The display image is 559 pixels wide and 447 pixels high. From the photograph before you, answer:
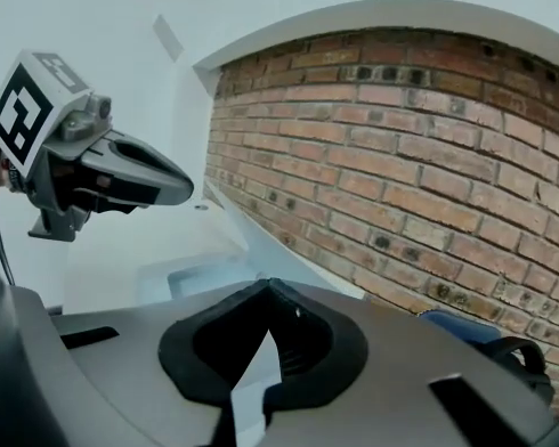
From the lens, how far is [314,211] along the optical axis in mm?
506

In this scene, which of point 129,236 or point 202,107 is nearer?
point 129,236

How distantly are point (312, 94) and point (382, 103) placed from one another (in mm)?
208

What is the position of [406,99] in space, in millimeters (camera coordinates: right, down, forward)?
(303, -272, 289)

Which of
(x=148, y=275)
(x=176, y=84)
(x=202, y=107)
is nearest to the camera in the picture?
(x=148, y=275)

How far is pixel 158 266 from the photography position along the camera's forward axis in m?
0.361

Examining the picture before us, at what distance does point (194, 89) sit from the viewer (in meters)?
0.627

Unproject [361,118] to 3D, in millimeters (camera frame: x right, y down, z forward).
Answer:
(212, -259, 366)

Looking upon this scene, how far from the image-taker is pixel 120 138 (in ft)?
0.388

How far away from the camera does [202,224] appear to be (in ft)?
1.982

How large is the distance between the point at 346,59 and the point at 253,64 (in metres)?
0.396

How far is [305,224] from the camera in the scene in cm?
53.2

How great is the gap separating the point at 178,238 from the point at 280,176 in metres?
0.383

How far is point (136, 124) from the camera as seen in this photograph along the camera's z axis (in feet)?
1.783

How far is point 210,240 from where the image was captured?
52.3cm

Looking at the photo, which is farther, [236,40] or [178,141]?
[178,141]

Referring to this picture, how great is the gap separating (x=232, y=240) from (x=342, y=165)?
40.4 cm

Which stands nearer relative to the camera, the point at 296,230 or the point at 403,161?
the point at 403,161

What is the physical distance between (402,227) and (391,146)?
0.191 metres

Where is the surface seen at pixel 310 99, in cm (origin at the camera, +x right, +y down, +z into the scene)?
(9.9, -36.3, 43.0)

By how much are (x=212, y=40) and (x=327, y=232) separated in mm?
823

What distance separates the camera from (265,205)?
62.1 centimetres

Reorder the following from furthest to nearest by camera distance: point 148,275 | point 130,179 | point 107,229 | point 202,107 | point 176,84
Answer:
point 202,107 > point 176,84 > point 107,229 > point 148,275 > point 130,179
